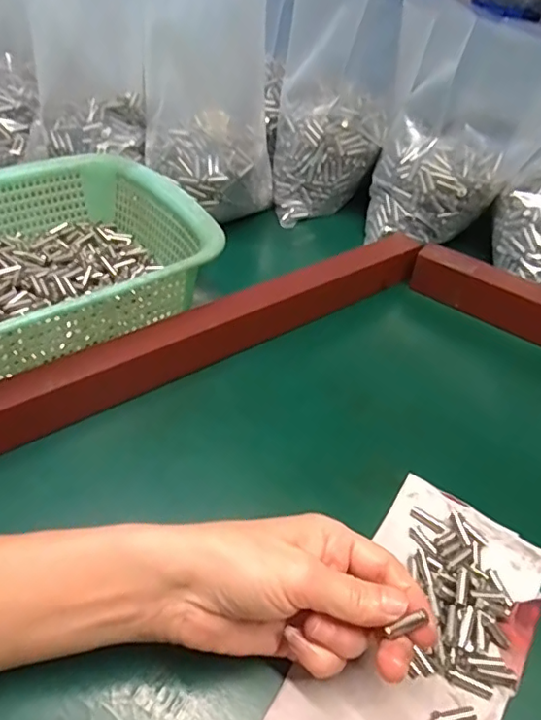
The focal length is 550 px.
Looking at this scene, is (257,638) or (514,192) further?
(514,192)

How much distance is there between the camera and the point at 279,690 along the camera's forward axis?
0.262 meters

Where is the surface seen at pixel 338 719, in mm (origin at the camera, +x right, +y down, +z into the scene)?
(31, 164, 257)

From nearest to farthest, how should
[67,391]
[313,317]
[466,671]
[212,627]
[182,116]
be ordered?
[212,627] < [466,671] < [67,391] < [313,317] < [182,116]

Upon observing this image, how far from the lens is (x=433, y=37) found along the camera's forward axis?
0.450 m

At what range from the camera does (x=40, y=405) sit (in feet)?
1.118

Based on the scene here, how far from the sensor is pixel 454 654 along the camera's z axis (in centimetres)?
27.5

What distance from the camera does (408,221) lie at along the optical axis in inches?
20.55

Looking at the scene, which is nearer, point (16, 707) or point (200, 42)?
point (16, 707)

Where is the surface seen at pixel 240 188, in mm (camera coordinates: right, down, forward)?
(-29, -164, 518)

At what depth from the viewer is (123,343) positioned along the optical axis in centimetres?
37.1

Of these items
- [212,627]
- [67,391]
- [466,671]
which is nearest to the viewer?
[212,627]

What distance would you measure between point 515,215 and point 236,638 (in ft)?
1.337

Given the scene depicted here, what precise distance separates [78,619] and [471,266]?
389 millimetres

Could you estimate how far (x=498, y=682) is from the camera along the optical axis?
0.271 meters

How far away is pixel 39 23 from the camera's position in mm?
462

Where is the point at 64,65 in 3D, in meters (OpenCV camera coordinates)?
(-0.193, -0.276, 0.499)

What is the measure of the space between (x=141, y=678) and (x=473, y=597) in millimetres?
171

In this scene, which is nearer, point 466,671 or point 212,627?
point 212,627

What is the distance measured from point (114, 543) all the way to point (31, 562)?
1.42 inches

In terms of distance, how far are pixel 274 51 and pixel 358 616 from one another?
20.99 inches

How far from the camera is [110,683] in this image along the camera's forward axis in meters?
0.262

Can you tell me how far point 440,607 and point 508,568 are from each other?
53 millimetres
